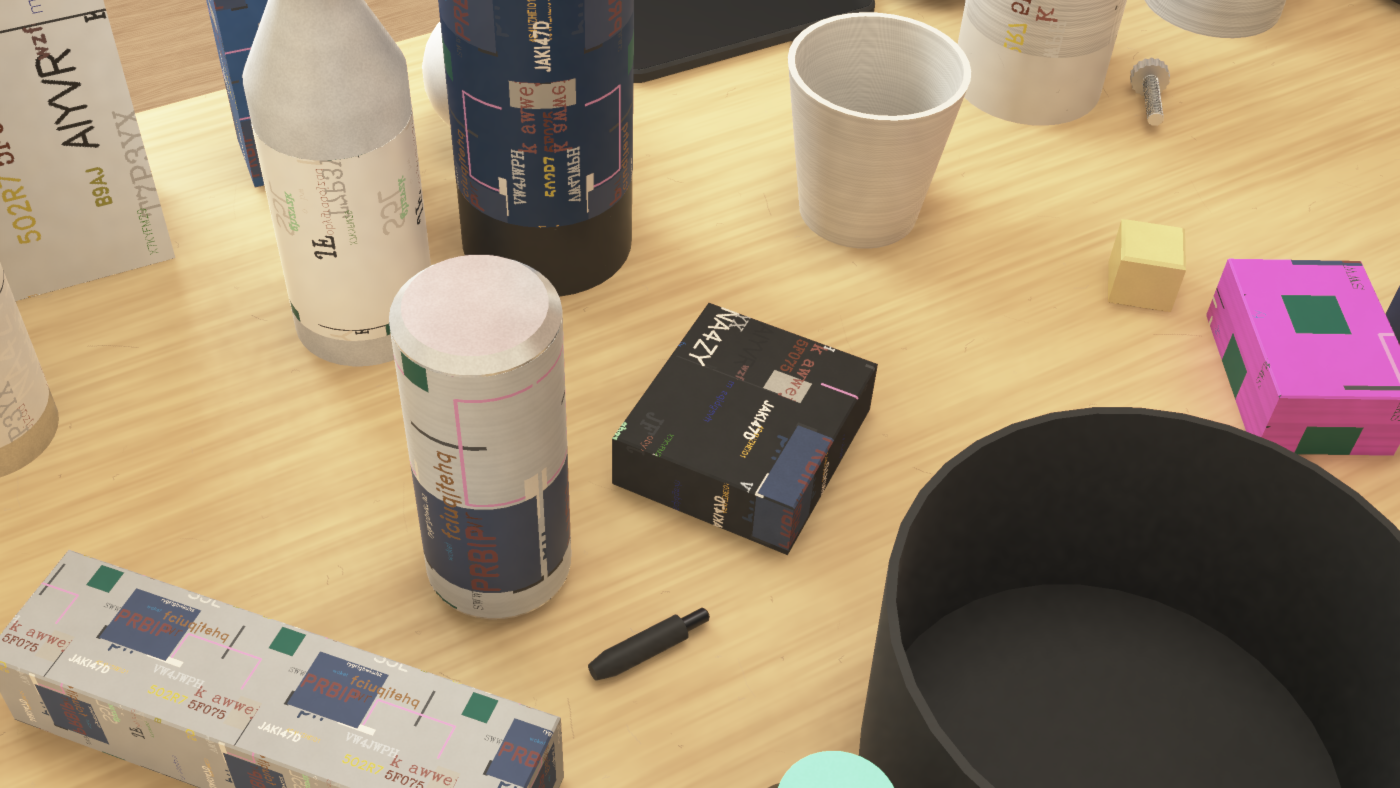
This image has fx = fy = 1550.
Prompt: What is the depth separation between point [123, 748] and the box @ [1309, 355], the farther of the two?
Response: 110 millimeters.

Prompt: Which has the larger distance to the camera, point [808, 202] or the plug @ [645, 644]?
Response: Point [808, 202].

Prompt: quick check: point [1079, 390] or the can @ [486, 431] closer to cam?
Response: The can @ [486, 431].

